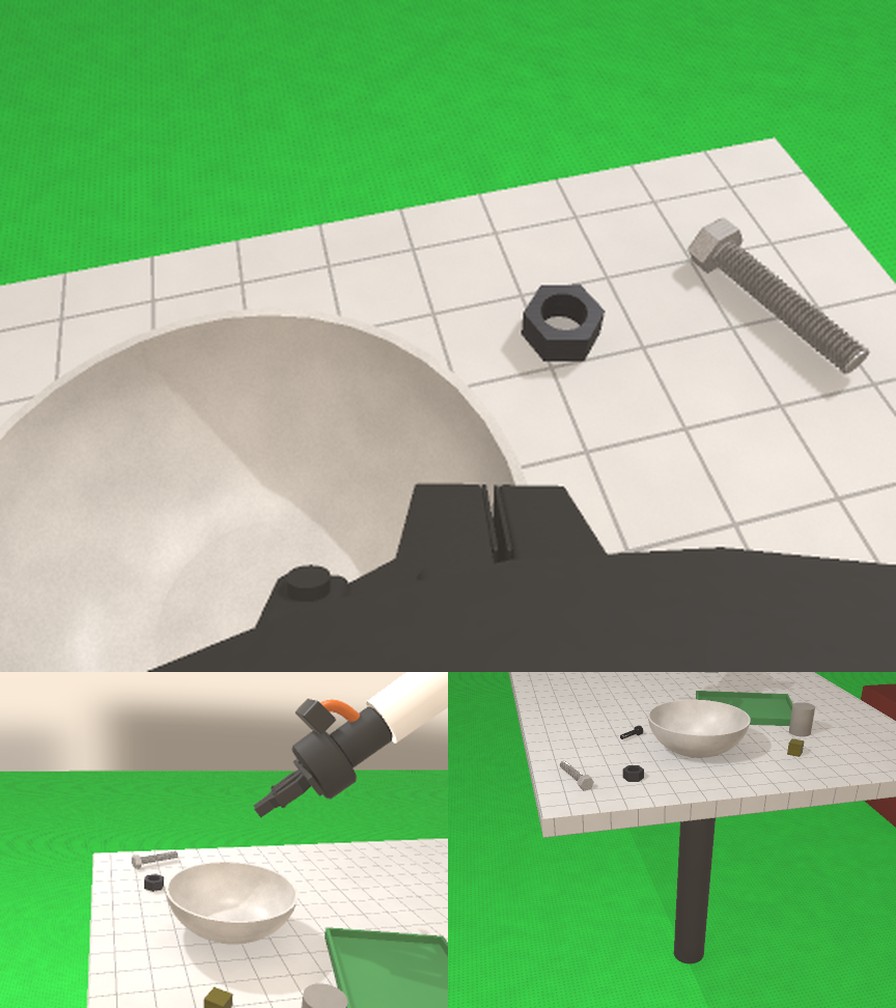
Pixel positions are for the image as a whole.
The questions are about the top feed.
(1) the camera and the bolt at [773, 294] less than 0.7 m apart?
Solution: yes
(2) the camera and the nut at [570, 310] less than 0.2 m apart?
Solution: no
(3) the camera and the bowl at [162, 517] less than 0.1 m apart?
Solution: no
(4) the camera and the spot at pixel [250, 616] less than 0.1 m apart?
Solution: no
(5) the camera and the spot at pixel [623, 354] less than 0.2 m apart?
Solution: no
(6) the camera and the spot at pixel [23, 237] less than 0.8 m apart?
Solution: no
